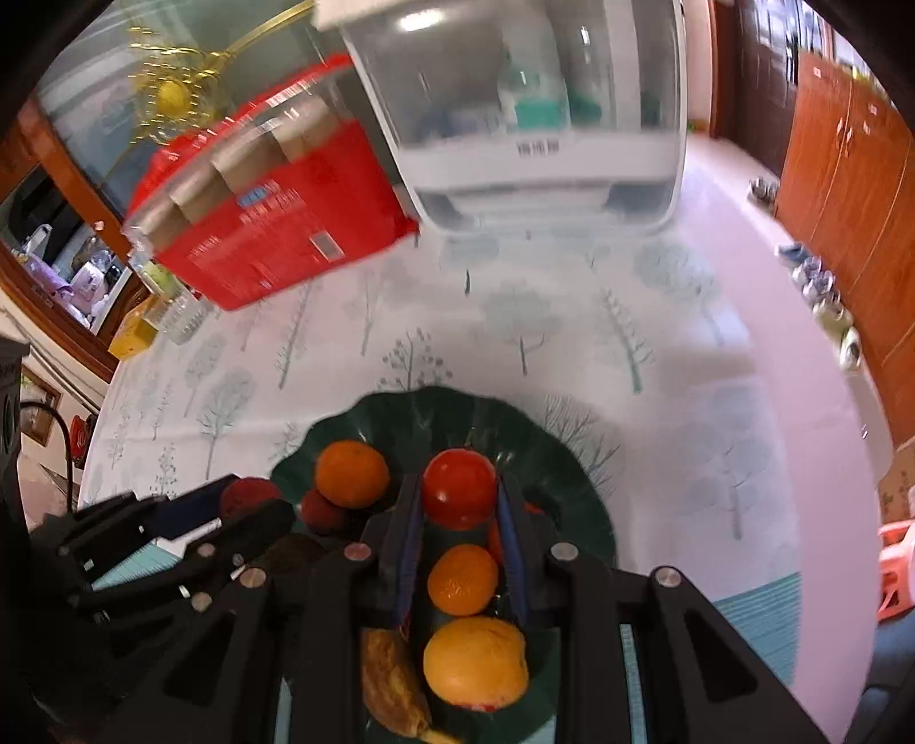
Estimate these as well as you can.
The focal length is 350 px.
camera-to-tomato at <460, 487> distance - 112 millimetres.
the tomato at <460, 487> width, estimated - 25 millimetres.
